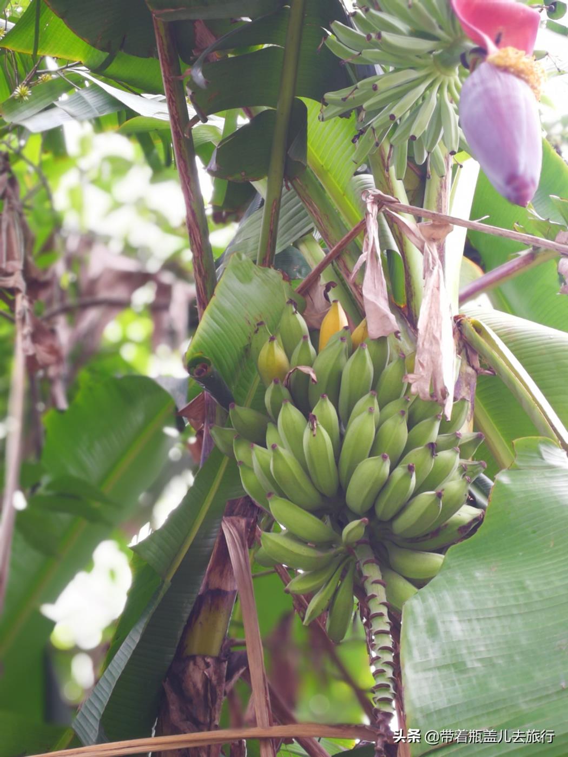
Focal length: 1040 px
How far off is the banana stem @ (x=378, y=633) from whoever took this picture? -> Roughly 129.1 centimetres.
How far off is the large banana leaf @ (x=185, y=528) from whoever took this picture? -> Roughly 168.3 centimetres.
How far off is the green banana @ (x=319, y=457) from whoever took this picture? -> Roughly 140.5 centimetres.
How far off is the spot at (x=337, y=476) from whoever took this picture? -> Roughly 143.5 centimetres.
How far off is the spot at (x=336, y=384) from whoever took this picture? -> Roughly 151.7 centimetres.
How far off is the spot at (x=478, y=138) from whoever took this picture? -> Roughly 123.8 centimetres.
